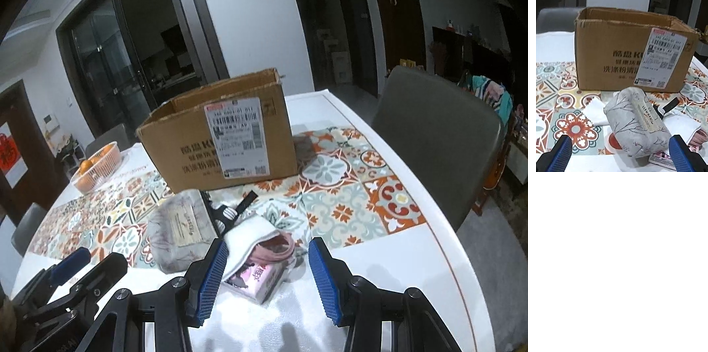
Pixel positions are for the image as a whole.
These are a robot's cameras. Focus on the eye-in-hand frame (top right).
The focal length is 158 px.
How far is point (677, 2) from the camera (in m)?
2.810
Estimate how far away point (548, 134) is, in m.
0.237
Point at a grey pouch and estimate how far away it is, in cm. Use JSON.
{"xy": [638, 123], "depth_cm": 17.9}
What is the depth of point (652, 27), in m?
0.251
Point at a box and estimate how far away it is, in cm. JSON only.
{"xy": [622, 55], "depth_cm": 28.4}
